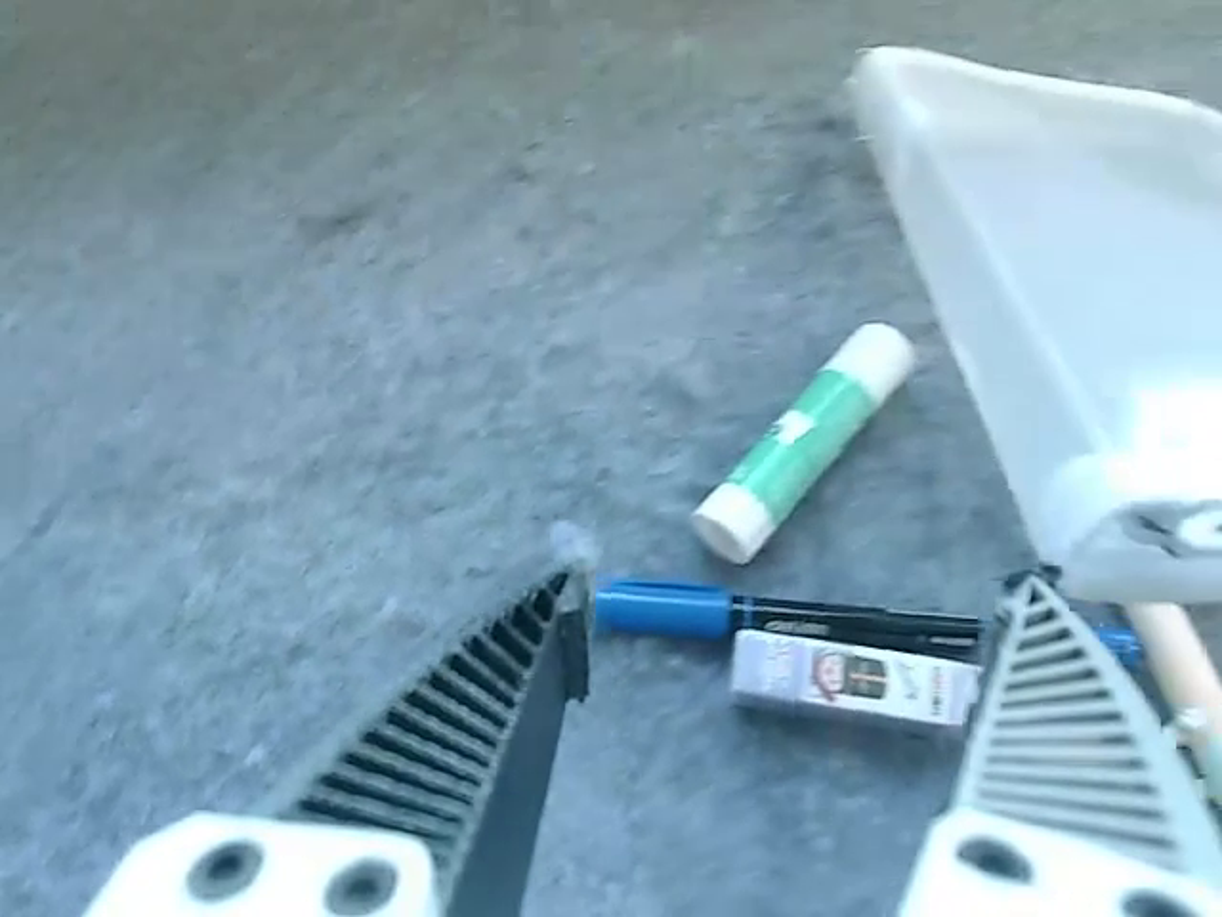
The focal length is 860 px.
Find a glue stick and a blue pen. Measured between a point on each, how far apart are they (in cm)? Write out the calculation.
Glue stick: at (802, 440), depth ~ 23.8 cm
Blue pen: at (802, 616), depth ~ 22.4 cm
Difference in the image plane ~ 4.6 cm
Depth difference = 23.8 - 22.4 = 1.4 cm
Total distance = sqrt(difference in the image plane**2 + depth difference**2) = sqrt(4.6**2 + 1.4**2) = 4.8 cm
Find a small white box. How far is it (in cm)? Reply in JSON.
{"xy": [854, 681], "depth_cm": 20.8}
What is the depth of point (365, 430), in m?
0.274
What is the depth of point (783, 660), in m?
0.212
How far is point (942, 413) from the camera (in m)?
0.259
